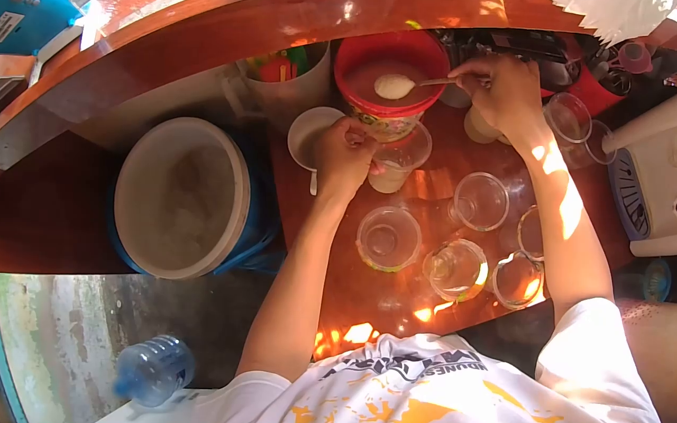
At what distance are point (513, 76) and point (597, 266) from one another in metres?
0.226

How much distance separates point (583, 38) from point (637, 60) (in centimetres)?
12.9

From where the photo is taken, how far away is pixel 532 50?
0.358 metres

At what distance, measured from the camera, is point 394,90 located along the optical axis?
0.395m

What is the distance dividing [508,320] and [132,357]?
1.496 m

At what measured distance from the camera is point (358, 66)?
469 mm

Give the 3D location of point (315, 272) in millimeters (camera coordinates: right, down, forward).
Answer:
(-26, 67, 352)

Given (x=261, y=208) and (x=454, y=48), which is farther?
(x=261, y=208)

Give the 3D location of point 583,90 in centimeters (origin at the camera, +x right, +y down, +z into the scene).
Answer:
(45.7, -23.4, 45.6)

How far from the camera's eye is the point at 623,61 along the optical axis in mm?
411

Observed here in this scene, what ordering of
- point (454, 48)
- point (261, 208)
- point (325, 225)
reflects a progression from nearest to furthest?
point (325, 225) → point (454, 48) → point (261, 208)

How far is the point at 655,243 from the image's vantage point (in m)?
0.445

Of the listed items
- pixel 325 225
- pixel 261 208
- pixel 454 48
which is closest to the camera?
pixel 325 225

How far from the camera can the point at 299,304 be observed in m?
0.336

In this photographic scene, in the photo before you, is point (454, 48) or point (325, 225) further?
point (454, 48)

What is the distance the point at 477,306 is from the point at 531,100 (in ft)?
1.299

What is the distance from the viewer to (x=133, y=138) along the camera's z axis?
576 millimetres

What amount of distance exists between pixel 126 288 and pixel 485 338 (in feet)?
5.555

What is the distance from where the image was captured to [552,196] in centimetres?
27.1

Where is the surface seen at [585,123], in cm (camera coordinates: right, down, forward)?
(42.1, -15.6, 43.0)

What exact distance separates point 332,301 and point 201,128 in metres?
0.414

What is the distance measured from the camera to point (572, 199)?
269 mm
